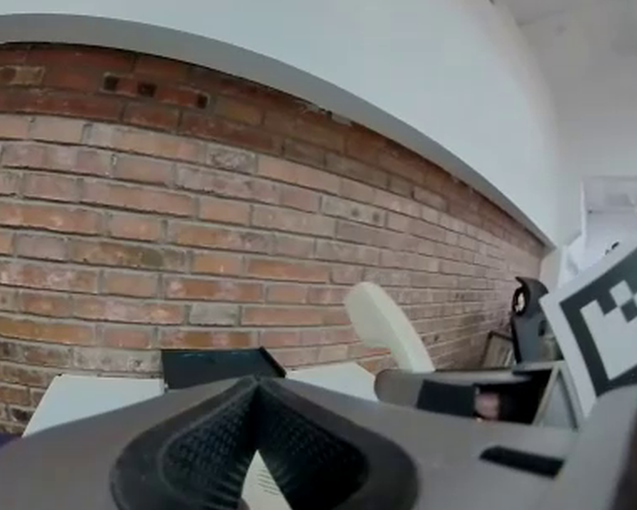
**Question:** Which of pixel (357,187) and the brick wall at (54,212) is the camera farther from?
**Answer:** Pixel (357,187).

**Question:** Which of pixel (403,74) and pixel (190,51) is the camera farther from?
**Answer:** Pixel (403,74).

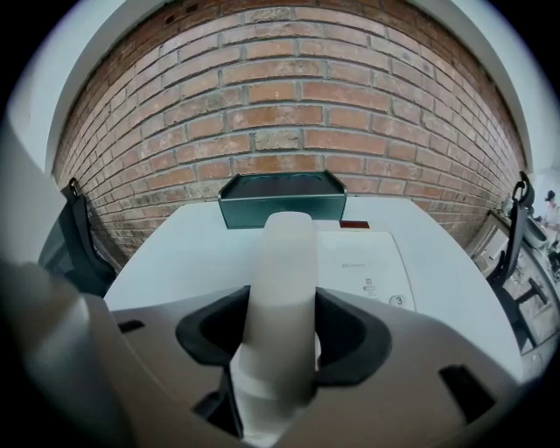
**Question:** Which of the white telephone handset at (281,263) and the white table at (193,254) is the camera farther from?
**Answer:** The white table.

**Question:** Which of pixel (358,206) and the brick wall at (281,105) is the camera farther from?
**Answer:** Pixel (358,206).

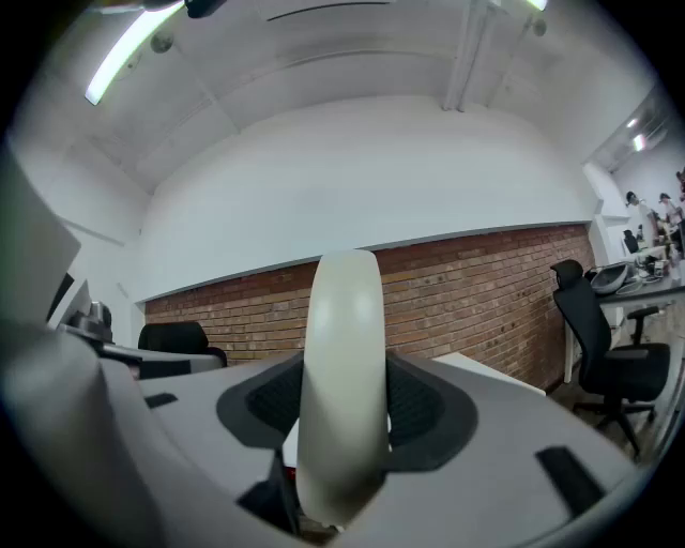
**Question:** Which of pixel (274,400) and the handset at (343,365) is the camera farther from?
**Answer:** The handset at (343,365).

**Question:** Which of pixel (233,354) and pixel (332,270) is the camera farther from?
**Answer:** Pixel (233,354).

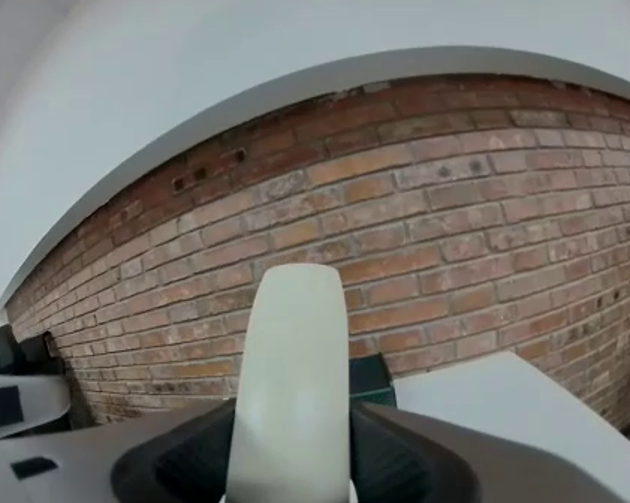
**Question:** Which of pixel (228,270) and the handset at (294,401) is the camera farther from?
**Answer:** Pixel (228,270).

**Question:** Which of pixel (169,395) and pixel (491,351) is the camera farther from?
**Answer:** Pixel (169,395).

